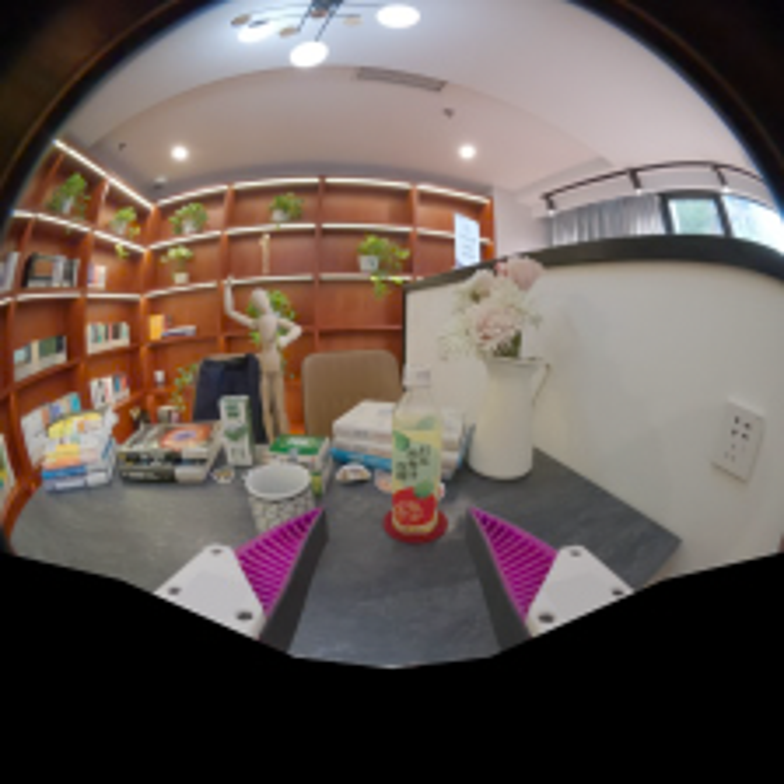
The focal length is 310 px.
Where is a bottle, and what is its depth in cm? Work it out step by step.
Location: (414, 516)
Opposite edges: (393, 453), (439, 453)
Span in the image = 439 − 393 = 46 px
Actual span ≈ 5.1 cm
Distance from the camera = focal length × actual span ÷ span in the image = 310 × 5.1 ÷ 46 = 34.4 cm
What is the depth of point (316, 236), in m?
2.15
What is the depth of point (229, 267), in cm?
218.5
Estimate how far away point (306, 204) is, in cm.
220.3
